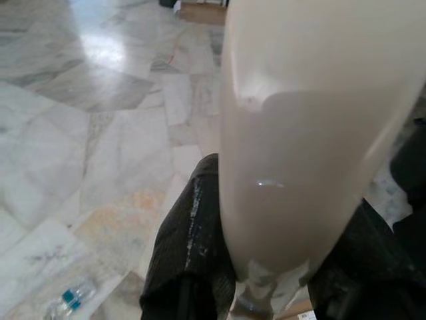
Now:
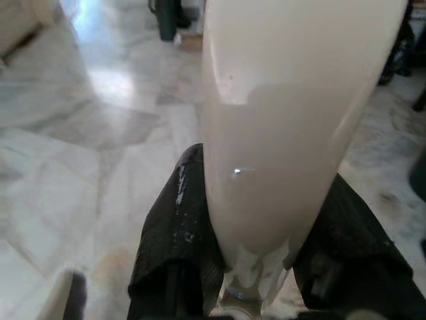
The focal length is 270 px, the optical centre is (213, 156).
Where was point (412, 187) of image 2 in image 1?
[392, 175]
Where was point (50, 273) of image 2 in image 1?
[34, 227]
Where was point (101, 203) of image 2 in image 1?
[88, 164]
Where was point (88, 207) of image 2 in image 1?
[75, 167]
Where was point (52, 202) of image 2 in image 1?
[38, 159]
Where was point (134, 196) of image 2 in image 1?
[122, 160]
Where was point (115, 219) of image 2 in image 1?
[102, 180]
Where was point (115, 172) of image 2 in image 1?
[104, 135]
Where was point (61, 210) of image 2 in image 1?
[47, 167]
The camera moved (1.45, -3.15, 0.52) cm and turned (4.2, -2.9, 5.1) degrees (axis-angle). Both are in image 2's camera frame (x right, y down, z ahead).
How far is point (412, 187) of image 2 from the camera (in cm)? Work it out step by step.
In image 1: (392, 175)
Lens distortion: small
Corrected for the turn = (392, 175) rotated by (-4.2, 2.9, -5.1) degrees = (415, 179)
Shift in y = 179 - 187 = -8 px, too small to triangulate
Estimated depth: about 94.5 cm
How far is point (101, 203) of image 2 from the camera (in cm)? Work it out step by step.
In image 1: (88, 164)
Lens distortion: small
Corrected for the turn = (88, 164) rotated by (-4.2, 2.9, -5.1) degrees = (106, 194)
Shift in y = 194 - 203 = -9 px, too small to triangulate
Estimated depth: about 92.5 cm
